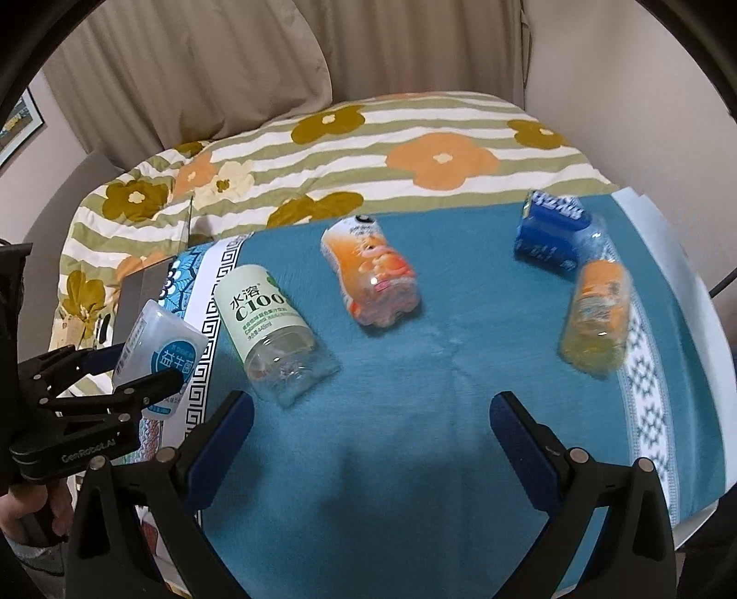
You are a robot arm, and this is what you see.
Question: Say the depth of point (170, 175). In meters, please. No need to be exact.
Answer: Point (170, 175) sits about 0.89 meters away.

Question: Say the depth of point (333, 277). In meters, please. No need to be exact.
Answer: Point (333, 277) sits about 0.28 meters away.

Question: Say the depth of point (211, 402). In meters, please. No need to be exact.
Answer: Point (211, 402) sits about 0.23 meters away.

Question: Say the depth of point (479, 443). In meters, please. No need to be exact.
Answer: Point (479, 443) sits about 0.18 meters away.

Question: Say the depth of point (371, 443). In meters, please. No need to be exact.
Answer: Point (371, 443) sits about 0.20 meters away.

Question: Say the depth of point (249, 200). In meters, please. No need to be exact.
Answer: Point (249, 200) sits about 0.70 meters away.

